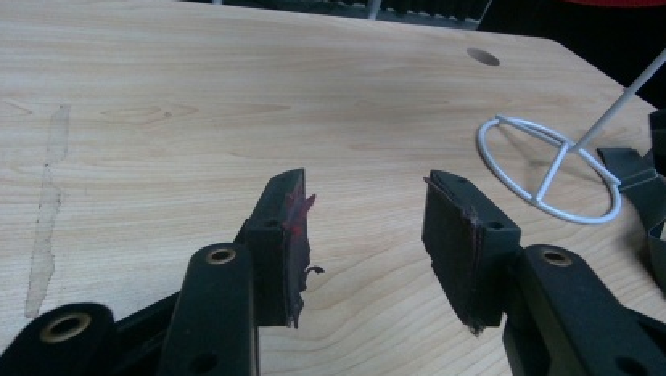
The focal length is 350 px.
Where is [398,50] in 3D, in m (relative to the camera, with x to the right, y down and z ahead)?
(0.080, -0.169, 0.428)

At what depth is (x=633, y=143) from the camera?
0.407m

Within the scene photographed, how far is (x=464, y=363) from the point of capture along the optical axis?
0.177 metres

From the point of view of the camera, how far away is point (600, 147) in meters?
0.384

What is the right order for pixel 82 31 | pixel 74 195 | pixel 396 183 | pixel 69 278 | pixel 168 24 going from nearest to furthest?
pixel 69 278, pixel 74 195, pixel 396 183, pixel 82 31, pixel 168 24

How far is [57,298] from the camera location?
0.153 metres

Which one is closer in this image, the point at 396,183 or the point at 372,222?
the point at 372,222

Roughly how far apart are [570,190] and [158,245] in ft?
1.080

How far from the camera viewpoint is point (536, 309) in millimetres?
62

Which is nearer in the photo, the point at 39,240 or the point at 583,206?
the point at 39,240

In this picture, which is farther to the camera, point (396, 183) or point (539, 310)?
point (396, 183)

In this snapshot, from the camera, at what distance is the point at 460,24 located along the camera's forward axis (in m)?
2.437

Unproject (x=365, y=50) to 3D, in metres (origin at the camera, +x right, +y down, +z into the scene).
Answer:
(0.038, -0.159, 0.404)

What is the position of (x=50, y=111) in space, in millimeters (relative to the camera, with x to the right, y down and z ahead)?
(-183, -50, 226)

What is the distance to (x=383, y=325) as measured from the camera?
0.181 m

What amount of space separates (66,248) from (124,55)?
18.6 cm

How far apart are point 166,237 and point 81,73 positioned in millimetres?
166

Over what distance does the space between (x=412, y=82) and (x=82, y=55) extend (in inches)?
11.86

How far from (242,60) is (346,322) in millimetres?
256

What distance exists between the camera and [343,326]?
17.5 centimetres

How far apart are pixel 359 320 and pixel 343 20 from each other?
1.303 ft

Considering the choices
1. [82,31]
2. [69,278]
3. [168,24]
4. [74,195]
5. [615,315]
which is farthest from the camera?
[168,24]

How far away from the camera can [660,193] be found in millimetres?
294
